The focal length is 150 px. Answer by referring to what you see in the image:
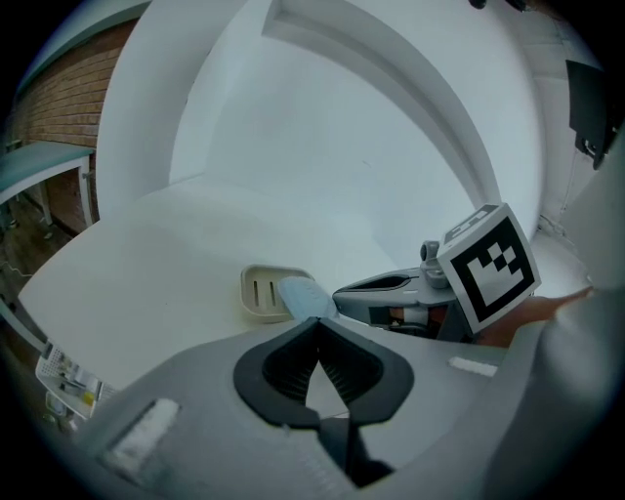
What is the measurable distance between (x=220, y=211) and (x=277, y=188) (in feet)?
0.94

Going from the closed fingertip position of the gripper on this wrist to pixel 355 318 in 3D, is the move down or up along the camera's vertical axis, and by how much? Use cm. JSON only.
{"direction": "down", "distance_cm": 2.6}

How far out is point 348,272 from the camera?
333 millimetres

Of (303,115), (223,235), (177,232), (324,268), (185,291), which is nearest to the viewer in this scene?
(185,291)

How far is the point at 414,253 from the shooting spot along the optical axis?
843 millimetres

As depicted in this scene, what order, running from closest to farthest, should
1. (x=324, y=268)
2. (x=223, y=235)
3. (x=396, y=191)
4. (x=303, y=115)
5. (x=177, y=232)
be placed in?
(x=177, y=232)
(x=223, y=235)
(x=324, y=268)
(x=303, y=115)
(x=396, y=191)

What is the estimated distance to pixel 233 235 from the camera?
9.72 inches

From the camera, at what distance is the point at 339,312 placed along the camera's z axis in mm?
168

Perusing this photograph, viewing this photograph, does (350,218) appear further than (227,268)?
Yes

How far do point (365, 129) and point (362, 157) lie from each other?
0.359 ft

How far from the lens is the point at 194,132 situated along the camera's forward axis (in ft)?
0.92

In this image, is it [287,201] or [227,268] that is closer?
[227,268]

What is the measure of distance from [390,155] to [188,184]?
0.72 meters

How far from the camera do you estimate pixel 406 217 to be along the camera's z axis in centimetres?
68.6

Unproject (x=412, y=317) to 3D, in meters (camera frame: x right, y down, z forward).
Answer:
(0.090, 0.064, 0.112)

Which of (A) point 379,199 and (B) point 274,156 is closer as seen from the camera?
(B) point 274,156

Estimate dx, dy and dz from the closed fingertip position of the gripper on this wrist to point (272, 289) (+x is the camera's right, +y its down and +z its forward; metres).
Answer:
(-0.060, 0.000, 0.072)

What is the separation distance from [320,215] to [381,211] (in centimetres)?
29.1

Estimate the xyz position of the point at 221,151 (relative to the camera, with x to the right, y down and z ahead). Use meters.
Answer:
(-0.323, -0.337, 0.413)

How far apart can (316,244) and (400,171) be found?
0.53m

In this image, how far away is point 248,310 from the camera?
15.0 cm

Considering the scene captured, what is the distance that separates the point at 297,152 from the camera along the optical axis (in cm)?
46.7

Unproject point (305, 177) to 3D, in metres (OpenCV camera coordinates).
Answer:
(-0.032, -0.265, 0.519)

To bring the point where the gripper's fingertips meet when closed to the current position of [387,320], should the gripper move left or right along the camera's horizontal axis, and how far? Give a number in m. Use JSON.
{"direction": "right", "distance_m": 0.064}

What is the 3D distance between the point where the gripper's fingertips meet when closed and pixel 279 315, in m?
0.07

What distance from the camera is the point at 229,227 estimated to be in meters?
0.26

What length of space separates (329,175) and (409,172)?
0.38 m
